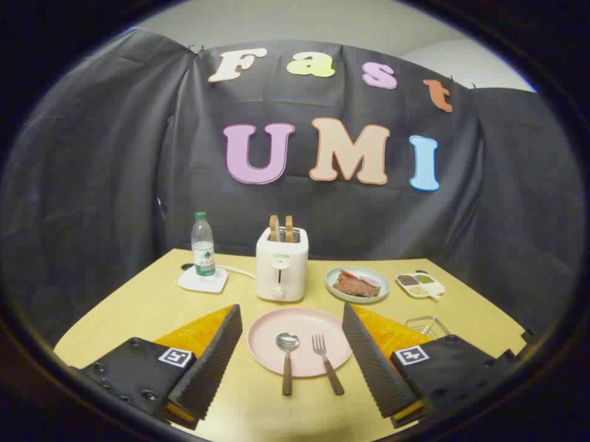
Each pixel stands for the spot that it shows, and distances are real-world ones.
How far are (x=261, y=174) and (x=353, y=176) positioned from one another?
1.289ft

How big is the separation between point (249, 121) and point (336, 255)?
0.807m

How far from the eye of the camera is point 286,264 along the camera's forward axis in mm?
436

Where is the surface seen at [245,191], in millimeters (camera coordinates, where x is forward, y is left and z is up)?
(846, 214, 146)

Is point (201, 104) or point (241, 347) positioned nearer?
point (241, 347)

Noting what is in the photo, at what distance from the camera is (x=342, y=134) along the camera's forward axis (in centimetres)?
79.0

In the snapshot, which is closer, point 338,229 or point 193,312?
point 193,312

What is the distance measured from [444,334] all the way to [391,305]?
0.191 meters

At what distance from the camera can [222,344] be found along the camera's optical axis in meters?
0.086

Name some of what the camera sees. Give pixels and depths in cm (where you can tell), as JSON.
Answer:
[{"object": "water bottle", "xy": [202, 248]}, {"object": "wire cutlery holder", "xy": [426, 325]}, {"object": "small divided dish", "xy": [420, 285], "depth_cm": 53.7}, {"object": "pink plate", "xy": [298, 325], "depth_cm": 37.5}, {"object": "spoon", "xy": [287, 359], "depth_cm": 26.2}, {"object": "fork", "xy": [327, 362], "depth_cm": 25.1}]

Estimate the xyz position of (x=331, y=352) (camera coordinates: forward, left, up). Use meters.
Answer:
(0.296, -0.069, -0.281)

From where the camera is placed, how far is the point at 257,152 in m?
0.813

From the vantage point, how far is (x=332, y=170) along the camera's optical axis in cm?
82.2

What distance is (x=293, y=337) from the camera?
1.085 ft

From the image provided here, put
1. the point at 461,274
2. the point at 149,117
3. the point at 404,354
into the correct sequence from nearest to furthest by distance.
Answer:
the point at 404,354, the point at 149,117, the point at 461,274

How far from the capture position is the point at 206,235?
1.615 feet

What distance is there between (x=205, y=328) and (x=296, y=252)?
1.157 ft

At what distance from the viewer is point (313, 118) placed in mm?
778
